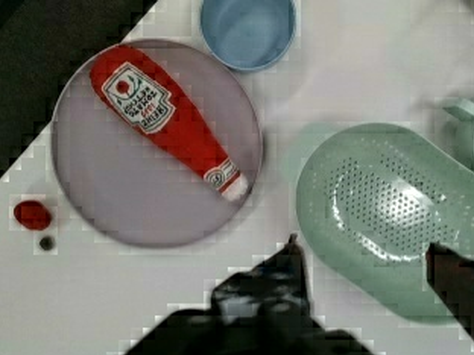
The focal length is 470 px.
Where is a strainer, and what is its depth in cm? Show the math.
Position in the image: (404, 217)
Edges: (358, 285), (450, 158)
Span in pixels = sqrt((450 - 358)^2 + (285 - 158)^2) = 157 px
True span: about 17.9 cm
Depth = focal length * true span / span in pixels = 470 * 17.9 / 157 = 53.6 cm
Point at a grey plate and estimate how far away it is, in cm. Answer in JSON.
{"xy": [114, 173], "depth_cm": 57.0}
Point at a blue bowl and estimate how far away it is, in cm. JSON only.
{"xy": [248, 29], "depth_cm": 57.0}
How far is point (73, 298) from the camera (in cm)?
57.5
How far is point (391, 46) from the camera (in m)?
0.592
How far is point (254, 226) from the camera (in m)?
0.583
